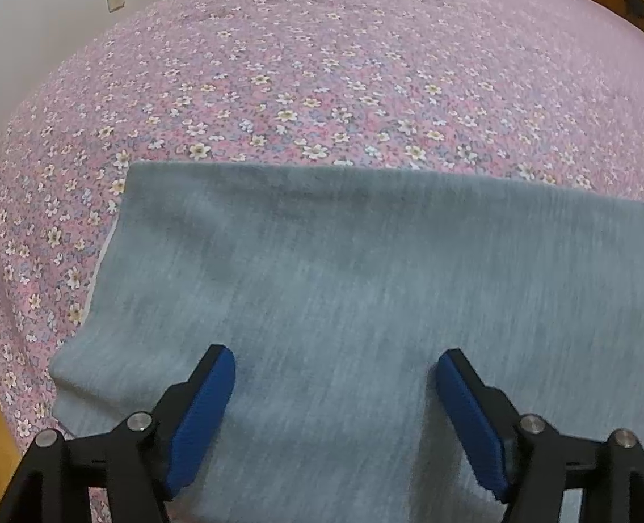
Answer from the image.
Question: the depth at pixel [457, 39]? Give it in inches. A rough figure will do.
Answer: 10 inches

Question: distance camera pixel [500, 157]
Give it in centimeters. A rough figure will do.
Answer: 18 centimeters

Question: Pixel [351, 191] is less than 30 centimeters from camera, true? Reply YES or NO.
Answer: YES

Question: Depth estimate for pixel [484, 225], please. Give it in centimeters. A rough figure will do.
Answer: 14 centimeters

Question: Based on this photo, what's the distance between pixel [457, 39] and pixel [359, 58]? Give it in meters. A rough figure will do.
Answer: 0.12 meters

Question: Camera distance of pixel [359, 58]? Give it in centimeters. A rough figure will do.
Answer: 22 centimeters

